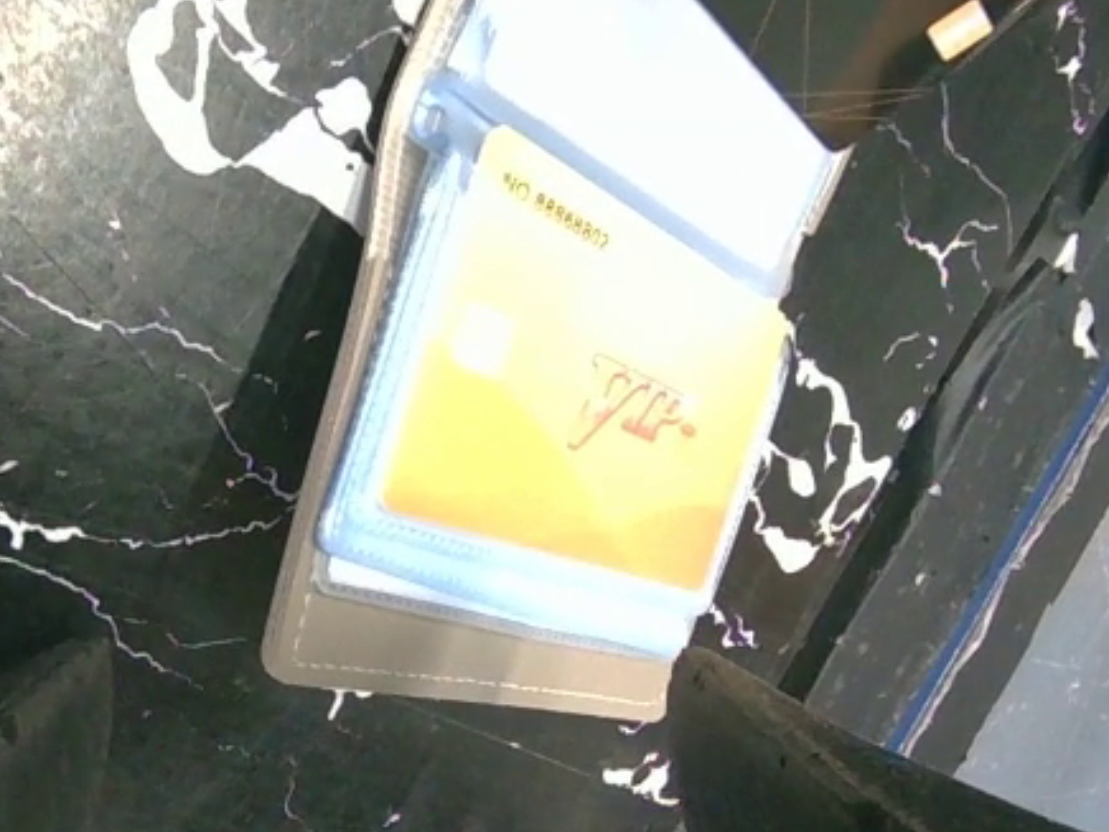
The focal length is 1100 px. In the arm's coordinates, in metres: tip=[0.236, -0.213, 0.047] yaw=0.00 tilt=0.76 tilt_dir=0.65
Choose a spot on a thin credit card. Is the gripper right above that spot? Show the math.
Thin credit card: pixel (588, 410)
Going straight down, the gripper lands at: (342, 638)
Offset right in the picture ~ 0.049 m
Offset up in the picture ~ 0.023 m
Picture right, in the arm's axes = (cos(yaw), sin(yaw)) = (cos(0.00), sin(0.00)) = (1.000, 0.000)
Picture up, in the arm's axes = (-sin(yaw), cos(yaw)) = (0.000, 1.000)
Move = offset right * picture right + offset up * picture up = 0.049 * (1.000, 0.000) + 0.023 * (0.000, 1.000) = (0.049, 0.023) m
New position = tip + move = (0.236, -0.213) + (0.049, 0.023) = (0.285, -0.190) m
Length of the move = sqrt(0.049**2 + 0.023**2) = 0.054 m
Lined up (within 0.02 m)? 0.054 >= 0.02, so no
